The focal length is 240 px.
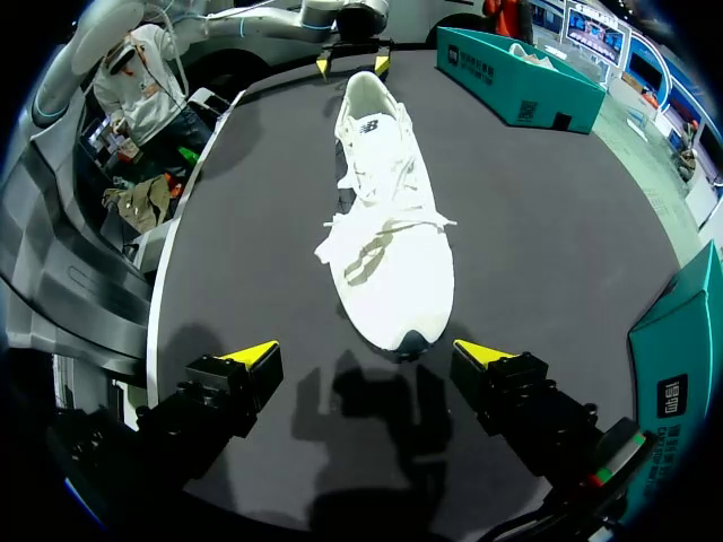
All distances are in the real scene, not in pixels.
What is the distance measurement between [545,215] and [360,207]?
24.4 cm

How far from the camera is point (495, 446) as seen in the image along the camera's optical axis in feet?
0.46

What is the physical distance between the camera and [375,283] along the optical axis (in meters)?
0.16

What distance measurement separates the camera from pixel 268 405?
0.598 ft

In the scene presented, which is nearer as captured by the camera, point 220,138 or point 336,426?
point 336,426

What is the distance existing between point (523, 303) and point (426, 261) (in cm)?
13.0

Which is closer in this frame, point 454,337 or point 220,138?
point 454,337

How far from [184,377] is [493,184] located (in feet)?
1.51

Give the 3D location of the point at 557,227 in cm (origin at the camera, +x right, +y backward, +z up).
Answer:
(24.3, -23.1, 4.1)

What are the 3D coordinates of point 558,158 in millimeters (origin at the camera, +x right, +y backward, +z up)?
(337, -290, 178)

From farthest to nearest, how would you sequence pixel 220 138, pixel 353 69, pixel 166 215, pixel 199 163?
pixel 166 215 → pixel 353 69 → pixel 220 138 → pixel 199 163

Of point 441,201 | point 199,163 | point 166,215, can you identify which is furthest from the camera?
point 166,215

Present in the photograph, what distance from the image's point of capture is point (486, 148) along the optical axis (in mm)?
309

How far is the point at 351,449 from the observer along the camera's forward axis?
158 mm

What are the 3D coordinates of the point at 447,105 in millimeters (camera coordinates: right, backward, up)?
(160, -382, 305)

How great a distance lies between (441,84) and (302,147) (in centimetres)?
38.1

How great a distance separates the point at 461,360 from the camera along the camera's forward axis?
0.330 feet

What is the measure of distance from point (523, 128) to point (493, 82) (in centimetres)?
10.8

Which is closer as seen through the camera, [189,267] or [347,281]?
[347,281]

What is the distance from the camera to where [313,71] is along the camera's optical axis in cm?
59.3

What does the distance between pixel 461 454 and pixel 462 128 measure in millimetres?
446

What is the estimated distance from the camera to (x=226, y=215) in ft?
1.01

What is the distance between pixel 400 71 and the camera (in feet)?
1.65
